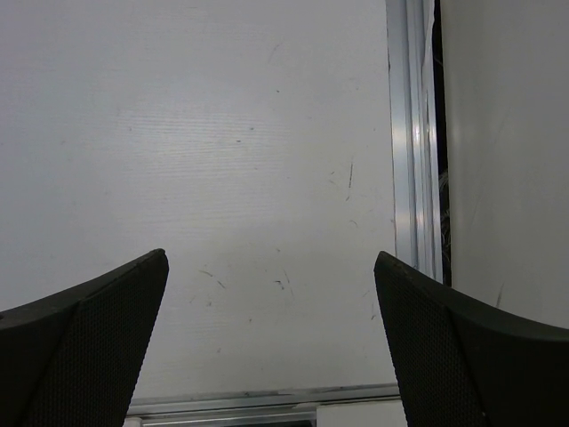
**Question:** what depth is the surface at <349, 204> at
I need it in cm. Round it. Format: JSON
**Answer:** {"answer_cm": 43}

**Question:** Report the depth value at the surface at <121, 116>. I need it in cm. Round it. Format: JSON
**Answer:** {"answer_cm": 41}

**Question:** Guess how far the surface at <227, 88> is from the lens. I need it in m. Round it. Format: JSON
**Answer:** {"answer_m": 0.42}

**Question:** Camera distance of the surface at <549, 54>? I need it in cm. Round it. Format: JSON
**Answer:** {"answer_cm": 32}

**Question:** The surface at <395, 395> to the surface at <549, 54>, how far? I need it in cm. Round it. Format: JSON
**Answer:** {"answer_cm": 40}

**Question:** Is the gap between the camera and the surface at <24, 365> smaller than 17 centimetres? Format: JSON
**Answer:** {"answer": true}

